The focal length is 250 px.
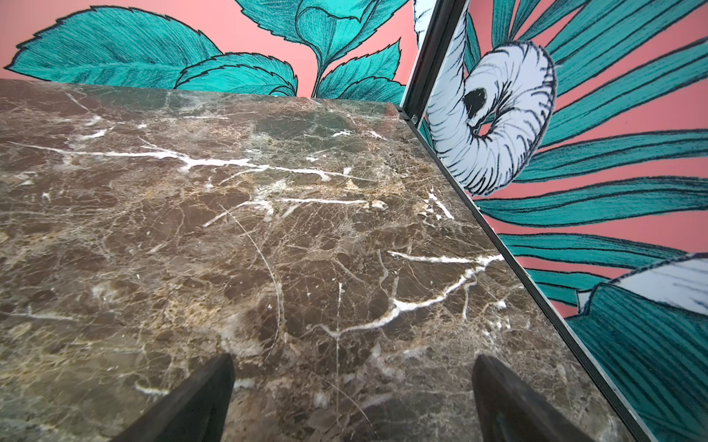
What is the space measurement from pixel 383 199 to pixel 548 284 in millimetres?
207

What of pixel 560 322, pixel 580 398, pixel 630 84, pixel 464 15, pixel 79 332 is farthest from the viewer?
pixel 464 15

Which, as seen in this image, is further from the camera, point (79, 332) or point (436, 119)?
point (436, 119)

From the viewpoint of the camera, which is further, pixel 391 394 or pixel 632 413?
pixel 632 413

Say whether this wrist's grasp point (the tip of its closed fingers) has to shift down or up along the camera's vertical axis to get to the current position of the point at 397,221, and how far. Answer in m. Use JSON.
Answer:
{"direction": "up", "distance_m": 0.057}

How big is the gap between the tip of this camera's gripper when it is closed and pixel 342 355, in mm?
72

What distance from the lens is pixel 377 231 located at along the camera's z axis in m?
0.233

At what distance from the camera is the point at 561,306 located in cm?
26.7

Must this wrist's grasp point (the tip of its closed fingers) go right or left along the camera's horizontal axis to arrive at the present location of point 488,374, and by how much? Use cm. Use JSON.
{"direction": "right", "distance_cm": 4.7}

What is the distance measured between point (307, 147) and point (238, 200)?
109 mm

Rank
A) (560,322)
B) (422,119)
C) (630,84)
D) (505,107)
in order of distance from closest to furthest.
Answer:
(630,84) → (560,322) → (505,107) → (422,119)

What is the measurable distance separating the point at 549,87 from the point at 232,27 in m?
0.388

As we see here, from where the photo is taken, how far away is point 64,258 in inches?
6.58

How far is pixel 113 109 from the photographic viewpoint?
0.895ft

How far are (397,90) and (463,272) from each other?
35.3 cm

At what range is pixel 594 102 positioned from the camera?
226 mm

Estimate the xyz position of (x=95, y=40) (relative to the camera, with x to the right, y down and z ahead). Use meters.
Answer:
(-0.311, -0.216, 0.302)

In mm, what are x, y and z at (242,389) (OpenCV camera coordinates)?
(-62, 85, 141)

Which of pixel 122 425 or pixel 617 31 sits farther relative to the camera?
pixel 617 31

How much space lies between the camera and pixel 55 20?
0.926ft

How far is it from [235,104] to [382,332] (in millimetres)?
318

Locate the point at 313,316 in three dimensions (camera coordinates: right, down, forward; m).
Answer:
(-0.026, 0.057, 0.174)

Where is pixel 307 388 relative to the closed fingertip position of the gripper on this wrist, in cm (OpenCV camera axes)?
(-2.5, 3.8, 5.2)

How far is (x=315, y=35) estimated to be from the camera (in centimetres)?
35.7

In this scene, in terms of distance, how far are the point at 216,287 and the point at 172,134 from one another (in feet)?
0.620

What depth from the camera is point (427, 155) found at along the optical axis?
1.089ft

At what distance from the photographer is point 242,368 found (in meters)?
0.147
